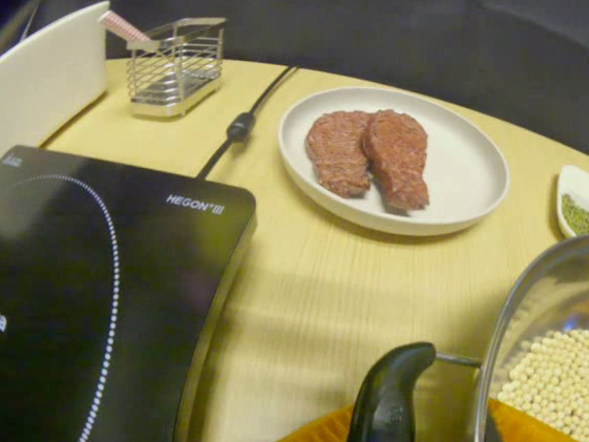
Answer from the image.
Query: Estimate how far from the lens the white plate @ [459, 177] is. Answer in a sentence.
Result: I'd say 29.2 cm.
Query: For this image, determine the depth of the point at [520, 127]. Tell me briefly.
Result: 42.1 cm.
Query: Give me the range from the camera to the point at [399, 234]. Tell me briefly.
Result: Looks like 24.5 cm.
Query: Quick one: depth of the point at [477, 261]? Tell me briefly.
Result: Maybe 22.9 cm.
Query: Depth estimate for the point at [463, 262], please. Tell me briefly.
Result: 22.8 cm from the camera.
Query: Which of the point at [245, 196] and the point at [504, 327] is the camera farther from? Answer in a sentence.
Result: The farther one is the point at [245, 196].
